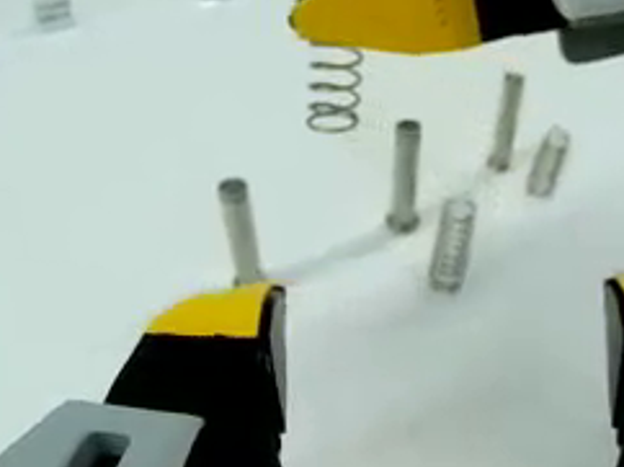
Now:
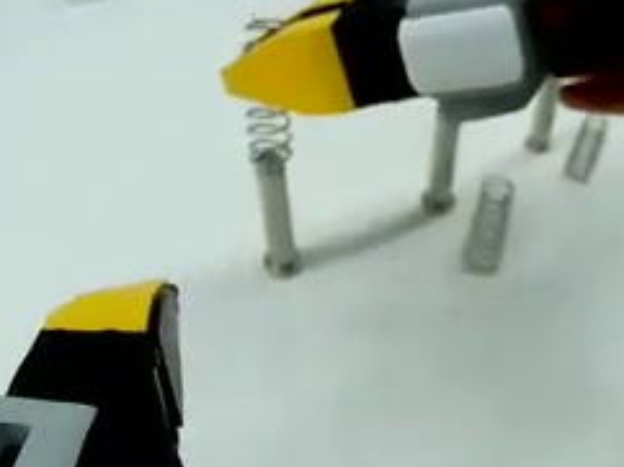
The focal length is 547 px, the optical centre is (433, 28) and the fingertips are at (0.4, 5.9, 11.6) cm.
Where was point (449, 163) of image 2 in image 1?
[411, 185]
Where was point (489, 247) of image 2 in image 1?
[453, 264]
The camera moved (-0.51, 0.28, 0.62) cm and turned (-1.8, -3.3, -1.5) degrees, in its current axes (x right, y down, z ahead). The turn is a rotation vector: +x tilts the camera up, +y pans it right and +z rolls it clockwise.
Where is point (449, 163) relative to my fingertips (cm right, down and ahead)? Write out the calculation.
Match in image 1: (411, 185)
Lens distortion: too large to triangulate
Depth: about 24.2 cm
Right of the camera = (x - centre x) * depth / focal length = (449 - 433) * 24.2 / 547 = 0.7 cm
Down from the camera = (y - centre y) * depth / focal length = (163 - 28) * 24.2 / 547 = 6.0 cm
From the fingertips = (right, down, depth) - fingertips = (0.7, 6.0, 24.2) - (0.4, 5.9, 11.6) = (0.3, 0.1, 12.6) cm
If I closed now, would that point be between the fingertips? no
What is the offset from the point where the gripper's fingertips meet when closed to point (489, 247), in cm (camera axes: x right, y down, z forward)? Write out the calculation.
Match in image 1: (453, 264)
Lens distortion: too large to triangulate
Depth: about 22.3 cm
Right of the camera: about 2.4 cm
Down from the camera: about 9.4 cm
From the fingertips = (right, down, depth) - fingertips = (2.4, 9.4, 22.3) - (0.4, 5.9, 11.6) = (2.0, 3.5, 10.7) cm
If I closed now, would that point be between the fingertips? no
